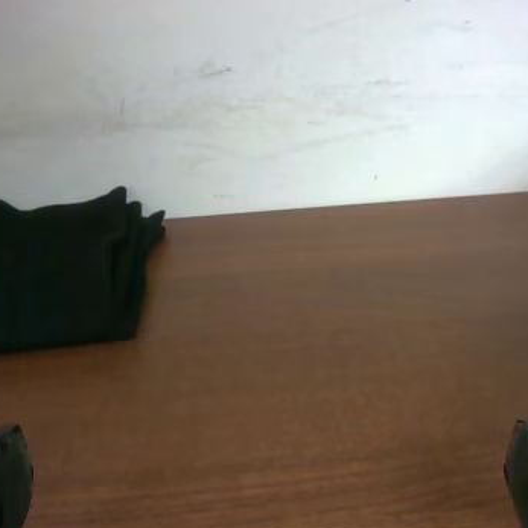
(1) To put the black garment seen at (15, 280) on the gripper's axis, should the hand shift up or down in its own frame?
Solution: down
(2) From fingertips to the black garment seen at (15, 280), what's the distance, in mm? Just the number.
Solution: 448
